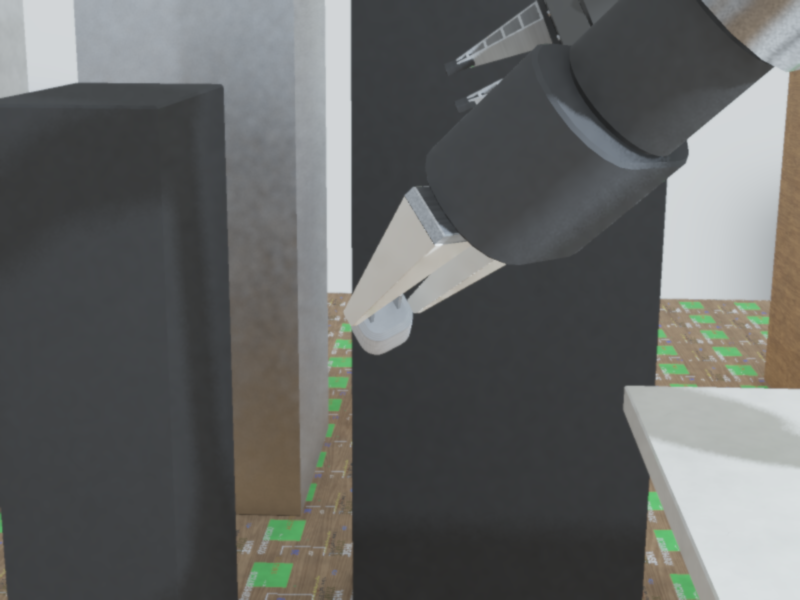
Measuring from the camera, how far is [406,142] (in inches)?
82.25

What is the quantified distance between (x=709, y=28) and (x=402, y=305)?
0.180 meters

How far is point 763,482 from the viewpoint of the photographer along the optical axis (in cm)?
104.0

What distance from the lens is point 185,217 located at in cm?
170.6

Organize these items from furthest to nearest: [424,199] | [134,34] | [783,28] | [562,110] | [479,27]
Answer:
[134,34], [479,27], [424,199], [562,110], [783,28]

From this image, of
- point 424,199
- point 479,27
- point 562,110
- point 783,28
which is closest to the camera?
point 783,28

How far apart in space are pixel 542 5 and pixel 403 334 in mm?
579

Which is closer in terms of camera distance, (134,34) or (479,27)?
(479,27)

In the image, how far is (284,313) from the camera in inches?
110.53

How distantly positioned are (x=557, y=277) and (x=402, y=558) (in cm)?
61.3

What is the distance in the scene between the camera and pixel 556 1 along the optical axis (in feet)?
3.189

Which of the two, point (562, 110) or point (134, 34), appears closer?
point (562, 110)

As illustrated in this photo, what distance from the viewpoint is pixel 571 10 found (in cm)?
95.8

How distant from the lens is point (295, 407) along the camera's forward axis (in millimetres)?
2862

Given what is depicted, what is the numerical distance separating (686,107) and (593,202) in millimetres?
45

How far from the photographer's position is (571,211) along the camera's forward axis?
16.44 inches

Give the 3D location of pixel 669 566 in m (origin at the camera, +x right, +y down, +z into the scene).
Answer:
(0.601, 0.594, 2.683)

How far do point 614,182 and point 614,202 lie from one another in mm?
23

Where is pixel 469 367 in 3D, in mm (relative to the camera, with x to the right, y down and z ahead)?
(126, 122, 2181)

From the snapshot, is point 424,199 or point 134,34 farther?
point 134,34

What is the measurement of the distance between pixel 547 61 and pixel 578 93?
0.050ft

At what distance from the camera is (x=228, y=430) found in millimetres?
2062

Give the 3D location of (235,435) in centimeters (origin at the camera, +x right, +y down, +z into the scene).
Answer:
(-39.5, 32.5, 288.6)
